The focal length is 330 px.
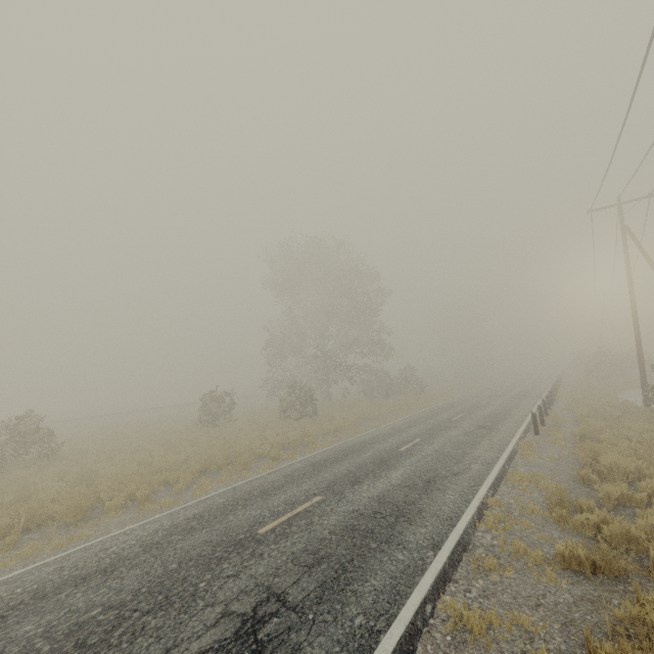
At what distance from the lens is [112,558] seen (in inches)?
265

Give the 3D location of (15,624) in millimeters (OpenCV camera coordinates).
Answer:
(-4709, 4508, 4949)

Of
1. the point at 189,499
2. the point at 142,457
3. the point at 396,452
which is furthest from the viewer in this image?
the point at 142,457

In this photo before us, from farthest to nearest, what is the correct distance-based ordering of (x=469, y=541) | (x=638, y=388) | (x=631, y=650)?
1. (x=638, y=388)
2. (x=469, y=541)
3. (x=631, y=650)

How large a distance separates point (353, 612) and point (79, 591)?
4.78 meters

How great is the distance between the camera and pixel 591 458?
10297 millimetres

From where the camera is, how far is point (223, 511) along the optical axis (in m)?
8.63

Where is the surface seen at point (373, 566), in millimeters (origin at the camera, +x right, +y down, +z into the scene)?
(815, 4202, 5734)

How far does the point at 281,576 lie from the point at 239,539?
1796 mm

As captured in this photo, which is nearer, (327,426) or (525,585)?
(525,585)

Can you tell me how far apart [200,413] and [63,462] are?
31.3 ft

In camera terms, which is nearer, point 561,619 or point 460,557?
point 561,619

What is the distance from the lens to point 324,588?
525 centimetres

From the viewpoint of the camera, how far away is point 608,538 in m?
6.09

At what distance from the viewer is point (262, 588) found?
532cm

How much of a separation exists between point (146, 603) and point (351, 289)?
29.8 meters

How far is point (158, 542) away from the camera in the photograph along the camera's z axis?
285 inches

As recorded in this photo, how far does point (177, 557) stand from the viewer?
255 inches

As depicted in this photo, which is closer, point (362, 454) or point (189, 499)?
point (189, 499)

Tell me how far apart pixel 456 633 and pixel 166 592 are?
452 centimetres

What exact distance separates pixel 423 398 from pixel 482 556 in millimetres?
28102

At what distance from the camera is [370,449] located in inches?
546
